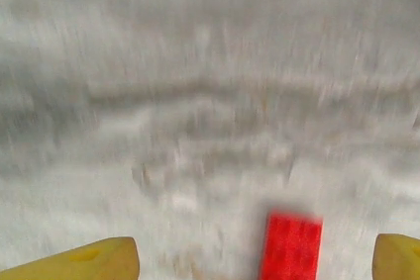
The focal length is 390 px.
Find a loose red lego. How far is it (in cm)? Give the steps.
Pixel: (289, 271)
Endpoints: (259, 266), (316, 275)
Size in pixels = sqrt((316 - 259)^2 + (275 - 266)^2) = 58 px
Physical size ≈ 3.4 cm
Distance = focal length * physical size / size in pixels = 390 * 3.4 / 58 = 22.9 cm
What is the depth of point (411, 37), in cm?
29.0
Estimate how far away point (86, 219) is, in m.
0.241
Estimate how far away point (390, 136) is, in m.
0.270
